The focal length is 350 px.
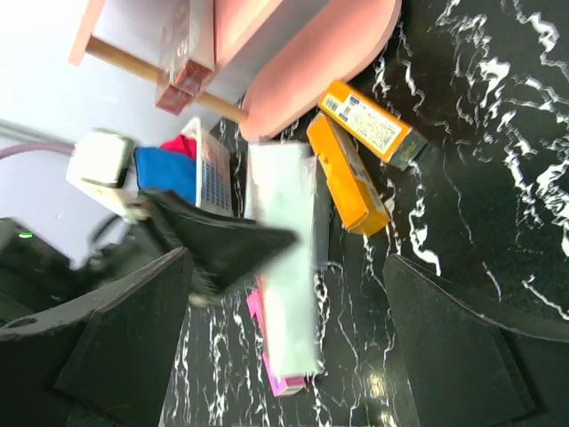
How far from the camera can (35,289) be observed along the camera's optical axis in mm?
223

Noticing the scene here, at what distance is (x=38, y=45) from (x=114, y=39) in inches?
5.95

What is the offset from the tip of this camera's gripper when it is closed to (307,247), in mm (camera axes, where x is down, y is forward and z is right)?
(6, 137, 17)

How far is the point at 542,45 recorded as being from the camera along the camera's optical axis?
1.158 feet

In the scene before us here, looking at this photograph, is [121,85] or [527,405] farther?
[121,85]

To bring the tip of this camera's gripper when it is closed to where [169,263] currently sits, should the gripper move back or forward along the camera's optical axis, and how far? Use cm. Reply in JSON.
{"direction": "back", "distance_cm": 2.2}

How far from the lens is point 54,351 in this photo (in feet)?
0.21

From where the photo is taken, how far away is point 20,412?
0.06 m

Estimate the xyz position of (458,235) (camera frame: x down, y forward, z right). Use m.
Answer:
(0.019, 0.376, 0.185)

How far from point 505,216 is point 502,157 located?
63 millimetres

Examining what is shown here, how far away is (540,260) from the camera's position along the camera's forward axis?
31.3cm

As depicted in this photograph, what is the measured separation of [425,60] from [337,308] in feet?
1.16

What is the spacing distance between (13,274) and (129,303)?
0.562 ft

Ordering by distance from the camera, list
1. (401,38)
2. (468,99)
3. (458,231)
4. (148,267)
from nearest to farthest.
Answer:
(148,267), (458,231), (468,99), (401,38)

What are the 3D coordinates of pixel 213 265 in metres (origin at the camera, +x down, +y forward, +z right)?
(0.036, 0.262, -0.056)

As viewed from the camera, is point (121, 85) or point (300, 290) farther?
point (121, 85)

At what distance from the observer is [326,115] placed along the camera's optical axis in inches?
21.70

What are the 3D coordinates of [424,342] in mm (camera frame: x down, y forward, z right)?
(37, 104, 41)

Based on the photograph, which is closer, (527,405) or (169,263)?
(527,405)

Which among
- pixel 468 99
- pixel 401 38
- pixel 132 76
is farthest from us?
pixel 132 76

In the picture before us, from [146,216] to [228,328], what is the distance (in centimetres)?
47.2

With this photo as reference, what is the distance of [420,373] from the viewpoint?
0.11 metres

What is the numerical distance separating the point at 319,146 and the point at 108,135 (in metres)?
0.31

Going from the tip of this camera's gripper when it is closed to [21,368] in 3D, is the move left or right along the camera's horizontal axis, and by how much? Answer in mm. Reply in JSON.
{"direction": "left", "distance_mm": 43}

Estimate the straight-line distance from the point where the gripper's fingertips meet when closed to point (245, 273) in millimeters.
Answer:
126

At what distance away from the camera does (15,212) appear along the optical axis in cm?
81.1

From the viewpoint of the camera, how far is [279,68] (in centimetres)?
68.8
